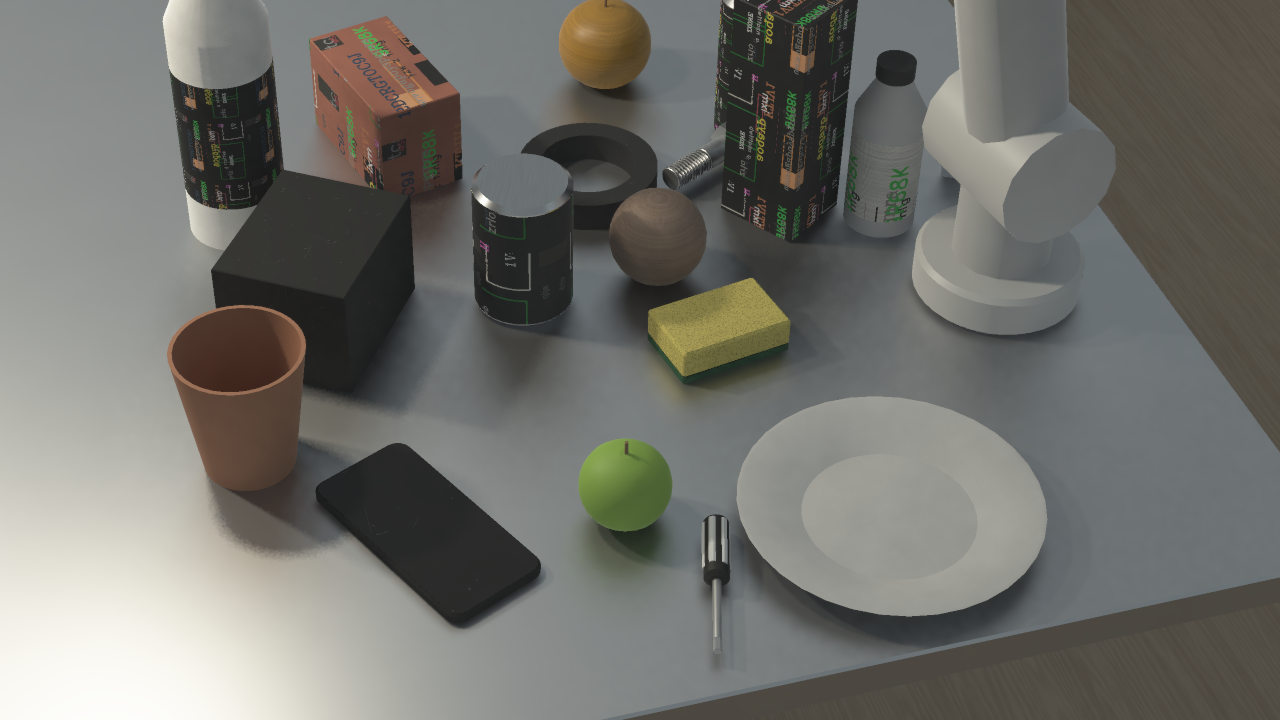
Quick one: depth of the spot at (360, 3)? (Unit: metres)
1.99 meters.
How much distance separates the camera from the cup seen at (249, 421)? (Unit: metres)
1.47 meters.
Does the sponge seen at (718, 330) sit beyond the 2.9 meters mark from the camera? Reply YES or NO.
NO.
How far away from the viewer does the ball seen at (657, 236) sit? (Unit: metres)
1.65 meters.
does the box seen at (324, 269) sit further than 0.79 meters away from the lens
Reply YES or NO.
YES.
